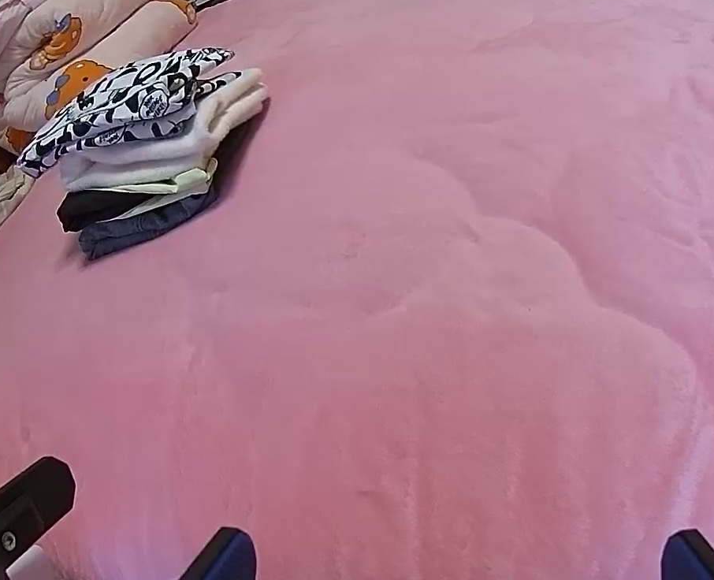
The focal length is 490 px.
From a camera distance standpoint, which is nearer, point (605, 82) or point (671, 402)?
point (671, 402)

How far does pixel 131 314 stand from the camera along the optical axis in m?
0.610

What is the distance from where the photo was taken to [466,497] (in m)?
0.341

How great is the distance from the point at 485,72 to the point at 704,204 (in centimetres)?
40.4

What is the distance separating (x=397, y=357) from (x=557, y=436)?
15.9cm

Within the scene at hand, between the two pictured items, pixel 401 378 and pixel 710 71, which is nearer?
pixel 401 378

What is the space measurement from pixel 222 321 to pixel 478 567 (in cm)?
37.5

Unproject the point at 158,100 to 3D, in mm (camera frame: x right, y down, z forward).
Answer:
(-273, -262, 580)

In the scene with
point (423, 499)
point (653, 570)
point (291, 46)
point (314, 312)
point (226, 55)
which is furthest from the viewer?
point (291, 46)

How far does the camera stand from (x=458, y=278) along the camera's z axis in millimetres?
468

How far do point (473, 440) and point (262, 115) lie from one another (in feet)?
2.213

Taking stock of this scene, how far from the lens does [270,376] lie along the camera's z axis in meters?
0.470

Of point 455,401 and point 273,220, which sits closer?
point 455,401

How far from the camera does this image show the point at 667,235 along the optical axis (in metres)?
0.420

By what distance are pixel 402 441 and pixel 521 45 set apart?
697mm

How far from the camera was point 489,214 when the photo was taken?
51.0cm

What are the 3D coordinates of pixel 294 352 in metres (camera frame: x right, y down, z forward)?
(-0.063, 0.060, 0.477)

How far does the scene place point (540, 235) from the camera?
1.549 ft

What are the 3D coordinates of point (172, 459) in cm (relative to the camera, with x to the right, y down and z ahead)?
(-19.8, 16.2, 45.4)

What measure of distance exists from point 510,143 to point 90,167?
596mm

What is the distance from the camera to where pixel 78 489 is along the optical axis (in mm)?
476

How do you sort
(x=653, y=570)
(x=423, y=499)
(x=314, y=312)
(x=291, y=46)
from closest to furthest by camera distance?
(x=653, y=570) < (x=423, y=499) < (x=314, y=312) < (x=291, y=46)

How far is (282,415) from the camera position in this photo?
0.440 meters
